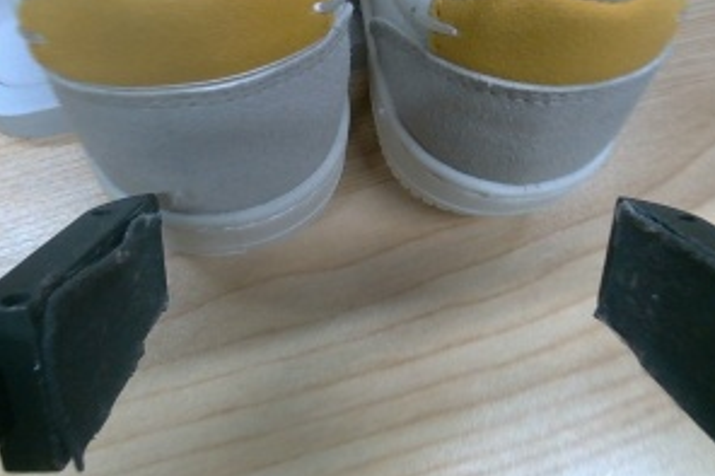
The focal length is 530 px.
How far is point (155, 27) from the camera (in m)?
0.075
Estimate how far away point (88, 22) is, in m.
0.076
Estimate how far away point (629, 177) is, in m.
0.156
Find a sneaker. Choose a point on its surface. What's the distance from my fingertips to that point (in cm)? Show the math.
Where the fingertips would meet: pixel (378, 226), depth: about 11.4 cm
Sneaker: pixel (184, 8), depth: about 7.4 cm
Forward = object depth - fingertip depth = 7.4 - 11.4 = -4.0 cm
Right of the fingertips: about -3.1 cm
Down from the fingertips: about -3.3 cm
Total distance = sqrt(forward^2 + right^2 + down^2) = sqrt((-4.0)^2 + (-3.1)^2 + (-3.3)^2) = 6.0 cm
